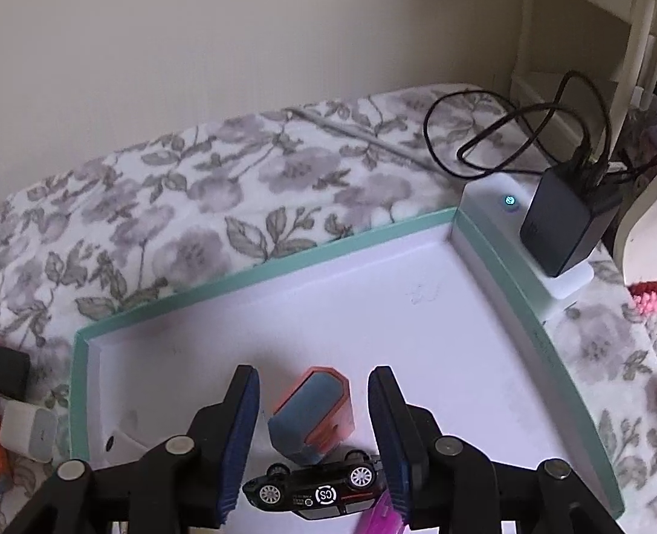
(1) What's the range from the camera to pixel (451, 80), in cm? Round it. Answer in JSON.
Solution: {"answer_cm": 43}
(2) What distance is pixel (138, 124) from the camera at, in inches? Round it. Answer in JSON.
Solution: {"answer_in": 16}
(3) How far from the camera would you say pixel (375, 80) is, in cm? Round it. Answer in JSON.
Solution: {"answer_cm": 42}
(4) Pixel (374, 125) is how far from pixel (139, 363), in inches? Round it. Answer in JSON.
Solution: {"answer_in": 12}
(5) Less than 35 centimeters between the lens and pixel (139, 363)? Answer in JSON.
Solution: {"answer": true}
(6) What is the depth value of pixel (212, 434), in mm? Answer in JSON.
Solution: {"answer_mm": 80}
